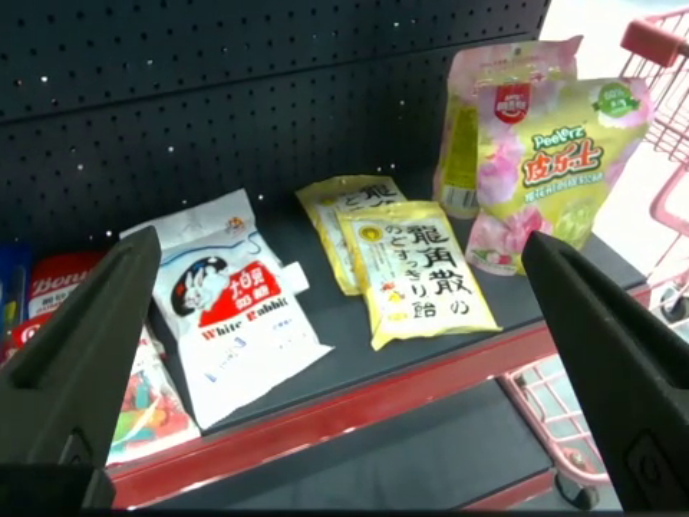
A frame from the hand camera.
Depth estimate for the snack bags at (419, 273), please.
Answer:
51.0 cm or so.
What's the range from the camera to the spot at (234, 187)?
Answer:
58.5 cm, roughly.
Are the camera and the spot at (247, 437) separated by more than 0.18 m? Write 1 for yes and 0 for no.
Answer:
1
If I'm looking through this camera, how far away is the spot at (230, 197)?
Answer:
Maybe 51.9 cm.
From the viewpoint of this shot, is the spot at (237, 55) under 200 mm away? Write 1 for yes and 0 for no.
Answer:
0
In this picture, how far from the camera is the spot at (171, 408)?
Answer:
Looks like 39.9 cm.
